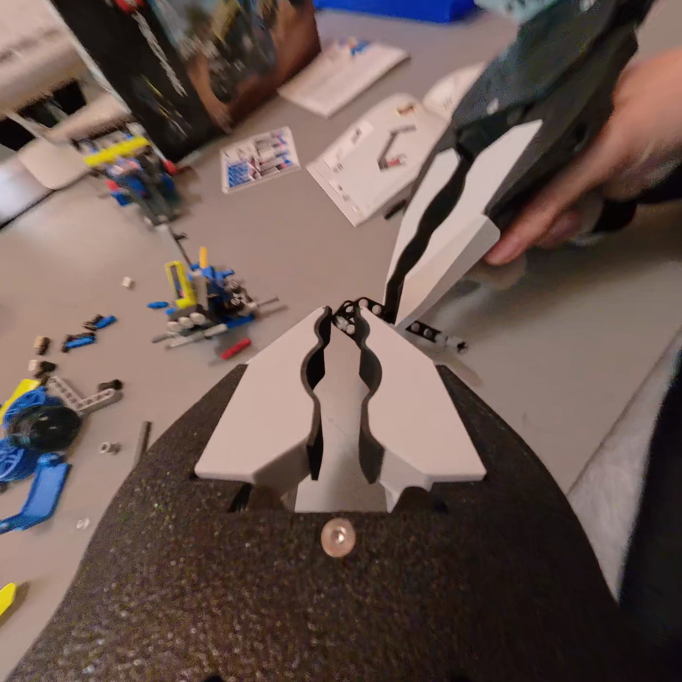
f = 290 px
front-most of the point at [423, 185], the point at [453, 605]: the point at [453, 605]
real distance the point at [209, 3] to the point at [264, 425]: 415 millimetres
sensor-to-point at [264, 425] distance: 75 millimetres
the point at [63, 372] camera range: 239 millimetres
